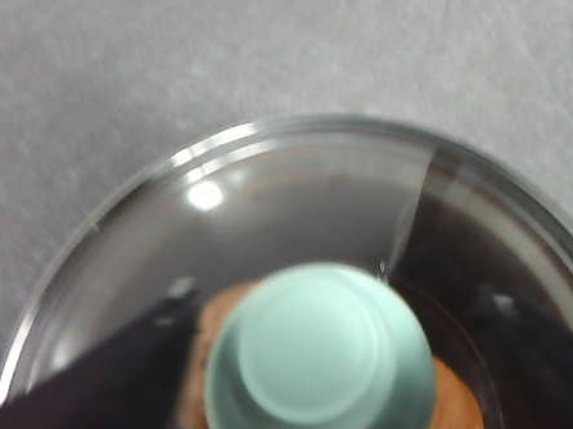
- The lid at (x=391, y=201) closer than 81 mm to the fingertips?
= yes
